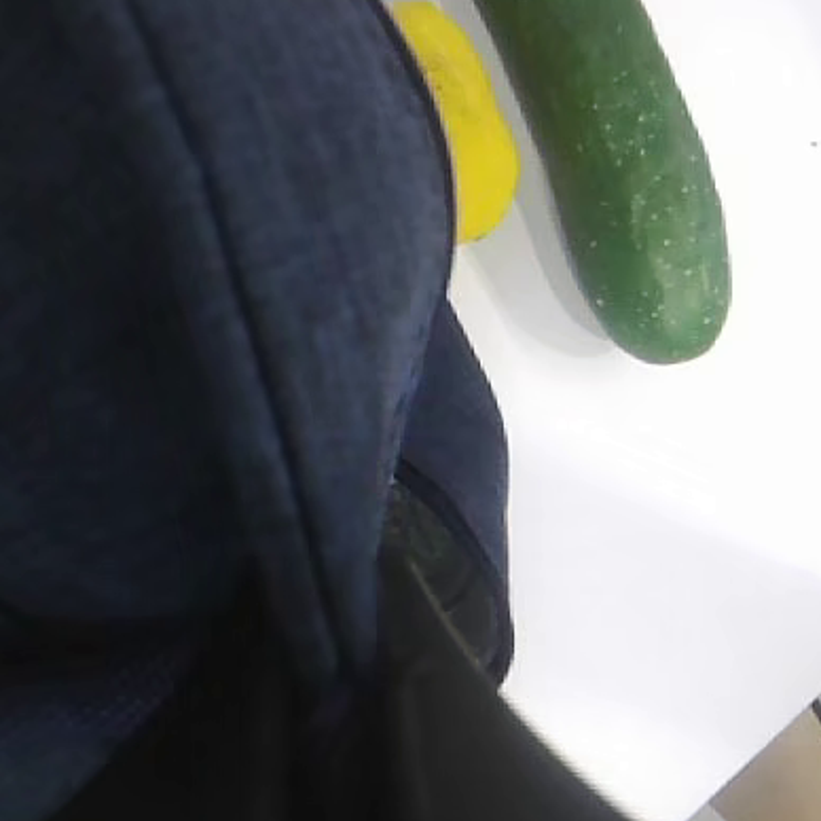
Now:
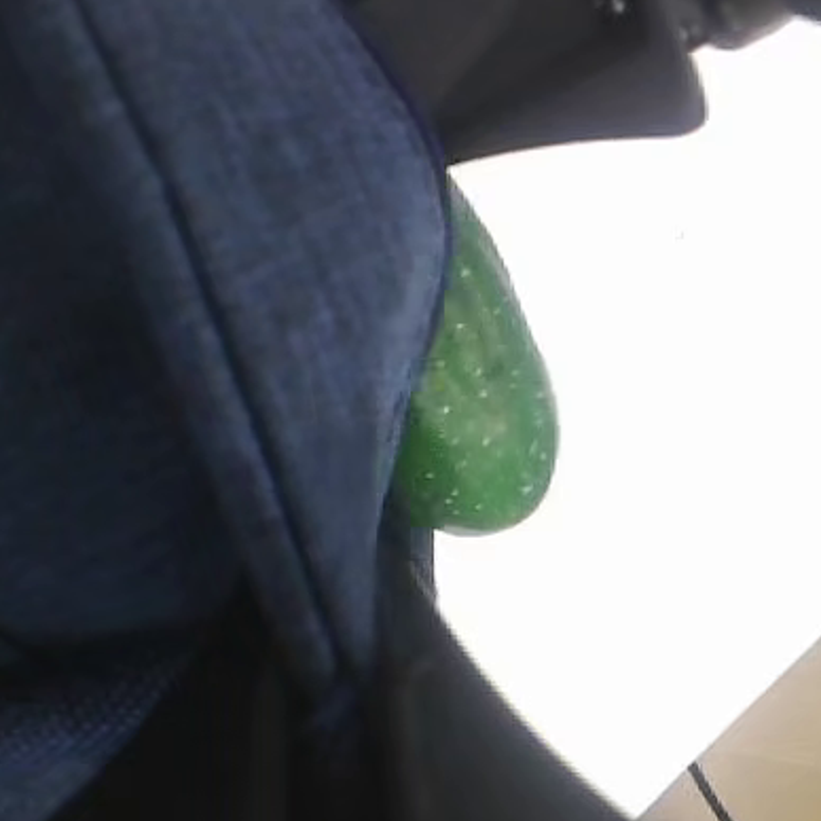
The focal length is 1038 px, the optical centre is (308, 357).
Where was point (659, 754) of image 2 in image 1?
[775, 694]
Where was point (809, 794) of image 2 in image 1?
out of view
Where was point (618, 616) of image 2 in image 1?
[730, 555]
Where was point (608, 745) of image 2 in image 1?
[721, 686]
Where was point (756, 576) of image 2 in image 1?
out of view
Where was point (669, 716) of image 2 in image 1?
[786, 656]
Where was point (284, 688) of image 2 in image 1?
on the gripper
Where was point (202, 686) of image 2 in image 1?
on the gripper
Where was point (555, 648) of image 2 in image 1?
[663, 588]
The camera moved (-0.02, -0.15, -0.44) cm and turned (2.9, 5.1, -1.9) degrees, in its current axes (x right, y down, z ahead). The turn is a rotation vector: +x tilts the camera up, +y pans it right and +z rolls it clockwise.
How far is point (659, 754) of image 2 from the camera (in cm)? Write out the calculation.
In image 1: (775, 694)
Lens distortion: small
Corrected for the turn = (775, 694) rotated by (-2.9, -5.1, 1.9) degrees = (663, 754)
Disparity in x = 663 − 659 = 4 px, too small to triangulate
Estimated depth ≈ 36.0 cm
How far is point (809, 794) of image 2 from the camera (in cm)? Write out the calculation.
In image 1: out of view, so can't triangulate
Estimated depth ≈ 137.5 cm
